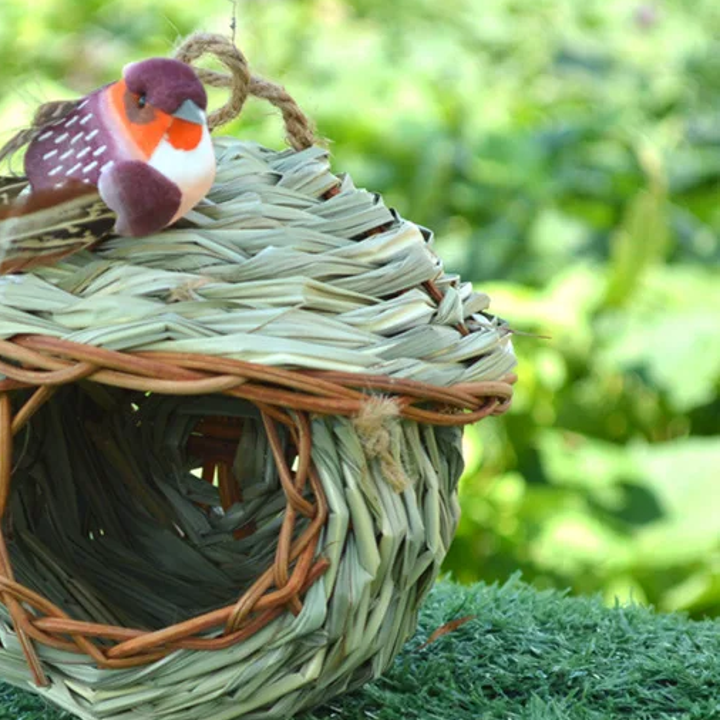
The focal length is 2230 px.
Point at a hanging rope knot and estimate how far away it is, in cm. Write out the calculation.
Location: (244, 87)
Endpoints: (184, 40), (316, 144)
Span in the image = √((316 - 184)² + (144 - 40)²) = 168 px
Actual span ≈ 4.3 cm
Depth = focal length × actual span / span in the image = 2230 × 4.3 / 168 = 57.1 cm
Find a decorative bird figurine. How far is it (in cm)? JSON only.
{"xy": [69, 182], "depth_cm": 53.3}
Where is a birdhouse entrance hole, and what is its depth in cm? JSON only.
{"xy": [148, 512], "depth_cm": 65.1}
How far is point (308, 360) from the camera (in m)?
0.516
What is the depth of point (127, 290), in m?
0.526
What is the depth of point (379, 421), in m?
0.522
